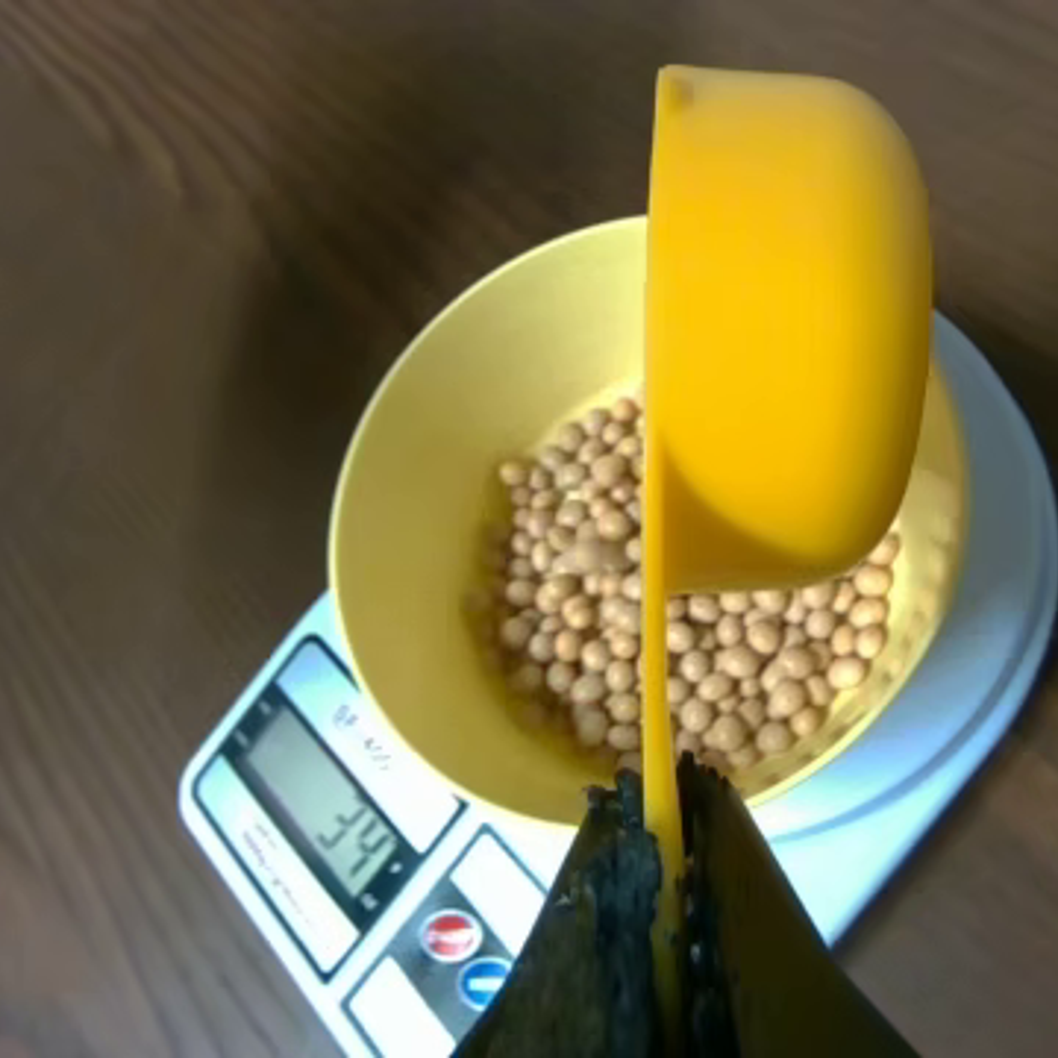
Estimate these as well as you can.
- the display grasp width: 1.9 centimeters
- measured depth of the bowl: 21.1 centimeters
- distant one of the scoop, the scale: the scale
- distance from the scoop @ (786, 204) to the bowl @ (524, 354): 11.1 centimeters
